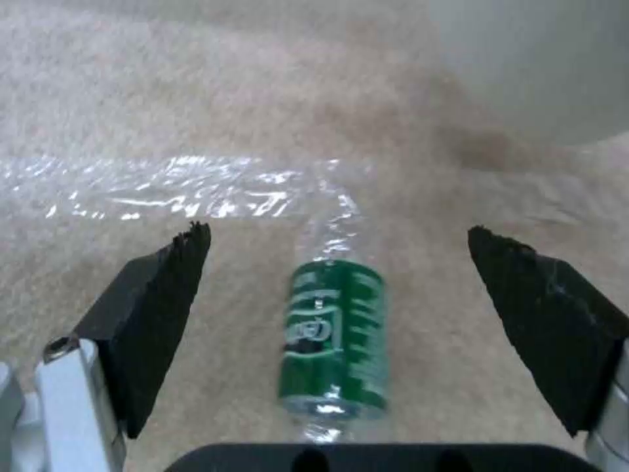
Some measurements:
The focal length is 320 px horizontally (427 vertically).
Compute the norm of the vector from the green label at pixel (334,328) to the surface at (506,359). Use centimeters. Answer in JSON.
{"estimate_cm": 15.3}
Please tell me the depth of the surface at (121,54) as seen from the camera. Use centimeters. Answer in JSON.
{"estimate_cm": 31.6}
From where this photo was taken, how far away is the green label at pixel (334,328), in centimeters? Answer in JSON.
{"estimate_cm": 16.1}
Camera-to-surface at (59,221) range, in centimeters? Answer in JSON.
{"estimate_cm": 23.6}
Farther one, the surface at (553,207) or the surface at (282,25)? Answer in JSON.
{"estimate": "surface at (282,25)"}
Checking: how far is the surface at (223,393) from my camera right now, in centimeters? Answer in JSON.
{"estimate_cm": 20.0}
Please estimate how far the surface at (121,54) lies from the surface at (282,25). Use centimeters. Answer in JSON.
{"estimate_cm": 17.1}
